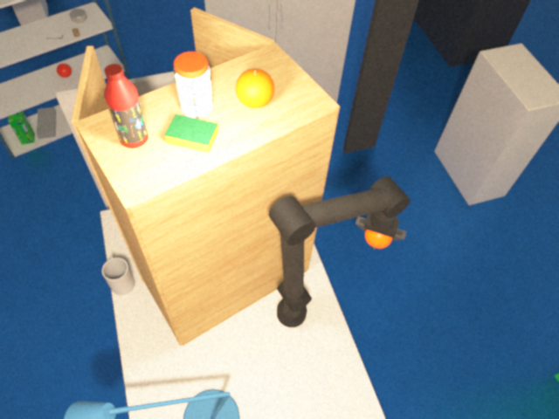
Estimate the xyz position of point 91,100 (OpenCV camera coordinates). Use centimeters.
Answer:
(-42.1, -24.3, 110.0)

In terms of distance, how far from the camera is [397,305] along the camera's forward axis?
2425mm

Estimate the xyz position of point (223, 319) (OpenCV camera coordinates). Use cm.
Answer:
(-17.8, 34.5, 155.2)

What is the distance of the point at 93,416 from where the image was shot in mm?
1106

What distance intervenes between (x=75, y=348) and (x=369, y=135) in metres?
1.915

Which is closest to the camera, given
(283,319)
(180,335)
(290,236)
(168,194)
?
(168,194)

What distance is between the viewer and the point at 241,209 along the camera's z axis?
3.677ft

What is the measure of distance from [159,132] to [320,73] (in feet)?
6.595

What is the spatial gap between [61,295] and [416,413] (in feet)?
5.700

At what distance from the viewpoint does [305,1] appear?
2.484 metres

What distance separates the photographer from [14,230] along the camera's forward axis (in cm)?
258.4

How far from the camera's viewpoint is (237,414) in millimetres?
1401

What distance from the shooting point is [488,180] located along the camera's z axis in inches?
102.27

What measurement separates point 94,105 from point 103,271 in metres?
0.608

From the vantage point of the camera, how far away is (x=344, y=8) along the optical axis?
247.6 centimetres

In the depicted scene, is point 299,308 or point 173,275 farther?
point 299,308

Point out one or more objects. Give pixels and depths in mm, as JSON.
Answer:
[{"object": "bottle", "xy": [125, 108], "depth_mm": 880}, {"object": "mug", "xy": [117, 271], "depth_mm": 1622}, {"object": "sponge", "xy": [191, 133], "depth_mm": 956}, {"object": "jar", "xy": [193, 84], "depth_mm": 937}]

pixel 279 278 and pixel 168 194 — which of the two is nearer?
pixel 168 194
